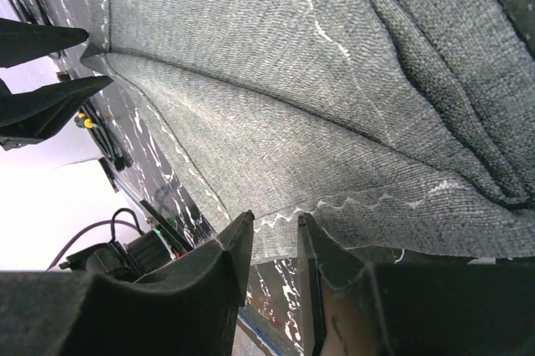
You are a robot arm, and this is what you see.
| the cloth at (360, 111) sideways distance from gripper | 3.3 centimeters right |
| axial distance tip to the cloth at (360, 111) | 1.1 centimeters |
